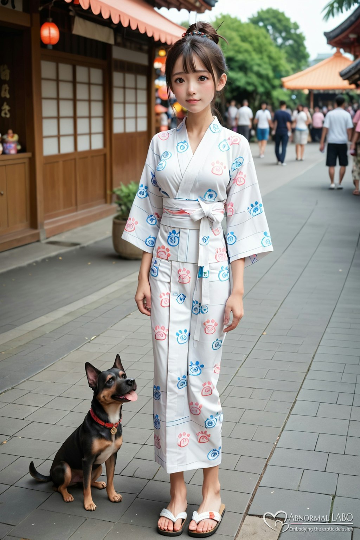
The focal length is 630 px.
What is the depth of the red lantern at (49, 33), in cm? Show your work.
Edges: (41, 25), (57, 42)
Physical size ≈ 31.2 cm
Apparent size = √((57 − 41)² + (42 − 25)²) = 23 px
Depth = focal length × physical size ÷ apparent size = 630 × 31.2 ÷ 23 = 854.6 cm
